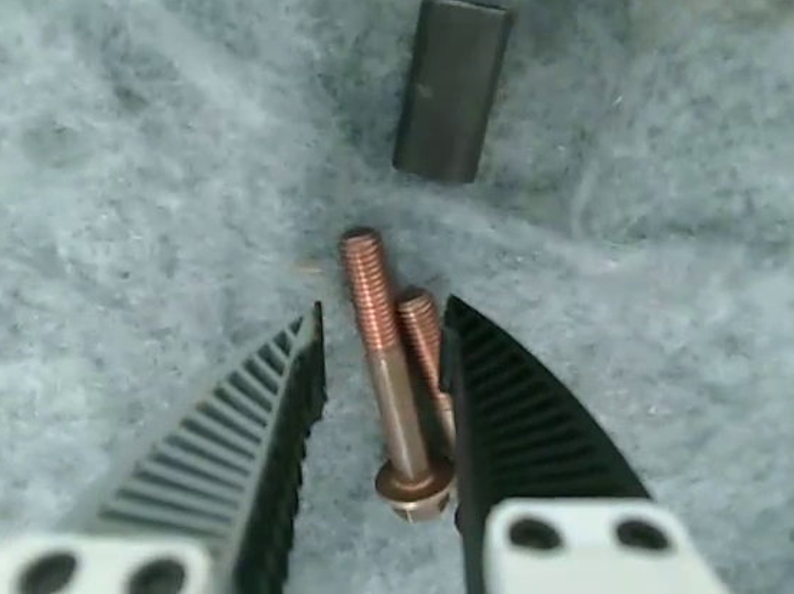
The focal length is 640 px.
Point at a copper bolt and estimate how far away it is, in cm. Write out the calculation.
Pixel: (414, 480)
Edge pixels: (378, 235), (420, 519)
Apparent size = √((420 - 378)² + (519 - 235)²) = 287 px
True size ≈ 7.4 cm
Distance = focal length · true size / apparent size = 640 · 7.4 / 287 = 16.5 cm
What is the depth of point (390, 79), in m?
0.144
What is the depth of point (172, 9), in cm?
13.7
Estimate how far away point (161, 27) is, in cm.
13.8
